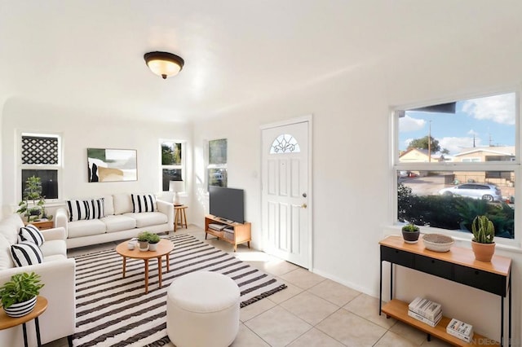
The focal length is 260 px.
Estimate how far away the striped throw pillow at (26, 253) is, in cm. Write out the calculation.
Edge pixels: (10, 254), (42, 255)
Physical size ~ 27.1 cm
Size in the image = sqrt((42 - 10)**2 + (255 - 254)**2) = 32 px
Depth = focal length * physical size / size in the image = 260 * 27.1 / 32 = 220.2 cm
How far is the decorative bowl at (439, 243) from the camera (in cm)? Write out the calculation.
Edge pixels: (421, 238), (454, 242)
Physical size ~ 27.6 cm
Size in the image = sqrt((454 - 421)**2 + (242 - 238)**2) = 33 px
Depth = focal length * physical size / size in the image = 260 * 27.6 / 33 = 217.5 cm
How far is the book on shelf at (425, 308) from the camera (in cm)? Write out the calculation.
Edge pixels: (410, 302), (438, 314)
Physical size ~ 26.3 cm
Size in the image = sqrt((438 - 410)**2 + (314 - 302)**2) = 30 px
Depth = focal length * physical size / size in the image = 260 * 26.3 / 30 = 227.9 cm
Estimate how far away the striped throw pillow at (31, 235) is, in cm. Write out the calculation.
Edge pixels: (18, 232), (44, 240)
Physical size ~ 29.4 cm
Size in the image = sqrt((44 - 18)**2 + (240 - 232)**2) = 27 px
Depth = focal length * physical size / size in the image = 260 * 29.4 / 27 = 283.1 cm
